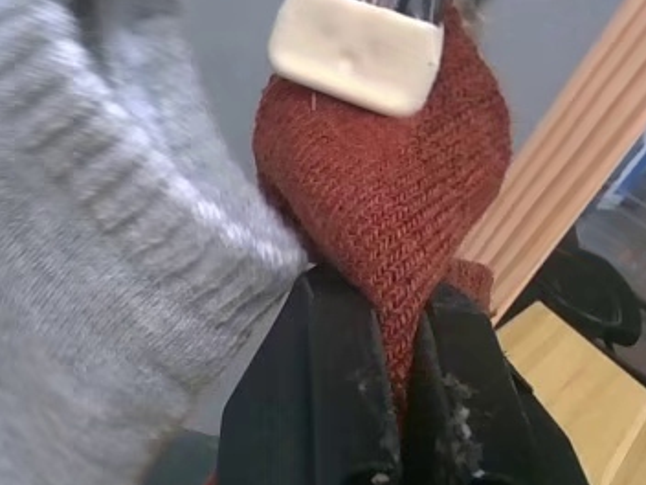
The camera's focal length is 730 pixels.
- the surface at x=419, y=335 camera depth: 7.6 cm
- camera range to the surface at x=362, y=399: 6.4 cm
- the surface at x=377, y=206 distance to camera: 8.0 cm
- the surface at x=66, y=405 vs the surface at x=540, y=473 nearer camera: the surface at x=540, y=473
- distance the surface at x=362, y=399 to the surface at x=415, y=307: 1.6 cm
